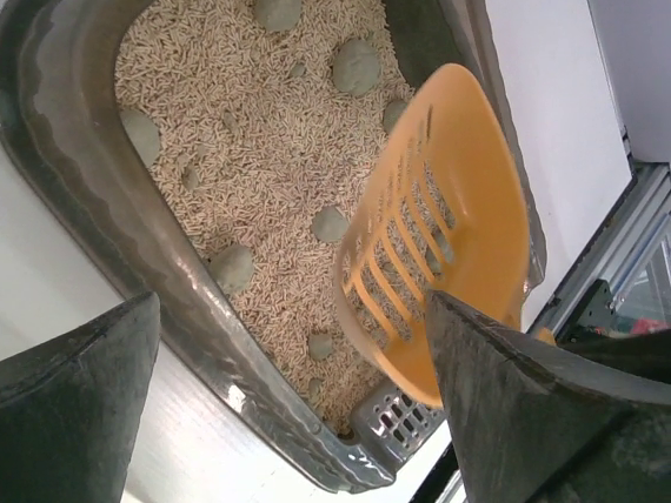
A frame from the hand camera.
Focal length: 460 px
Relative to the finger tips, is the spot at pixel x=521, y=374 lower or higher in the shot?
lower
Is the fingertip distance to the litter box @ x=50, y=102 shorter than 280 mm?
yes
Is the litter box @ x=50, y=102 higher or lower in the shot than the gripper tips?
higher
